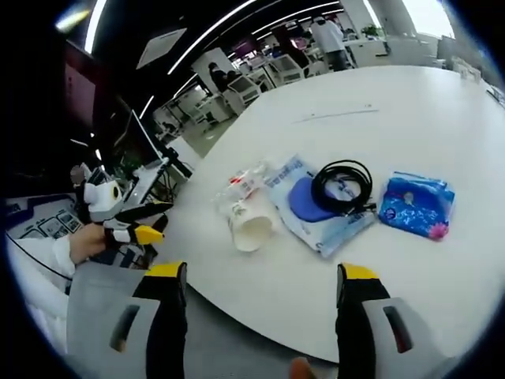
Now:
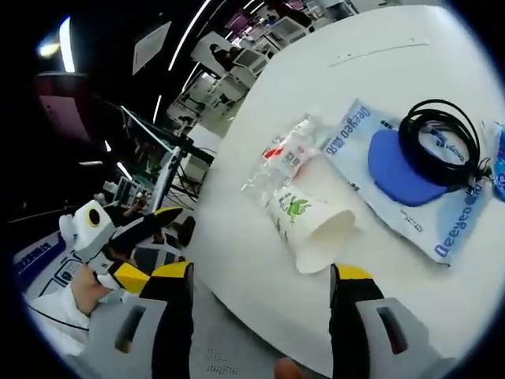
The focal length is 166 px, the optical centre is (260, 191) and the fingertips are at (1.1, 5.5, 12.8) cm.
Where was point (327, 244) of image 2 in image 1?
[255, 235]
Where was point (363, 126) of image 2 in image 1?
[294, 173]
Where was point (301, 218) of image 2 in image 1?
[239, 217]
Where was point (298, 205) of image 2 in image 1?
[240, 211]
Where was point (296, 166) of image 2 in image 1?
[248, 191]
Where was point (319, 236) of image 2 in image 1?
[249, 229]
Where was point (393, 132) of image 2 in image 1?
[311, 179]
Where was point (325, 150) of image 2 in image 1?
[267, 184]
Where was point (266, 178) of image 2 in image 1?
[228, 196]
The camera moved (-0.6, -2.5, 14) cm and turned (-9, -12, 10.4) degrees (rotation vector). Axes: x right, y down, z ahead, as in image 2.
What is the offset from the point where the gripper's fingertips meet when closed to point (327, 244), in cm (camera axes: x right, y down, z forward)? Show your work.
Same point in image 1: (255, 235)
Lens distortion: too large to triangulate
Depth by eye ≈ 15.0 cm
Right of the camera ≈ 6.8 cm
Down from the camera ≈ 5.2 cm
Offset = (right, down, depth) − fingertips = (6.8, 5.2, 15.0) − (1.1, 5.5, 12.8) = (5.7, -0.3, 2.2) cm
Between the fingers? no
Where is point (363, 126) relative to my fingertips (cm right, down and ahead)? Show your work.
Same point in image 1: (294, 173)
Lens distortion: too large to triangulate
Depth by eye ≈ 17.5 cm
Right of the camera ≈ 13.6 cm
Down from the camera ≈ -8.5 cm
Offset = (right, down, depth) − fingertips = (13.6, -8.5, 17.5) − (1.1, 5.5, 12.8) = (12.5, -14.0, 4.7) cm
Between the fingers? no
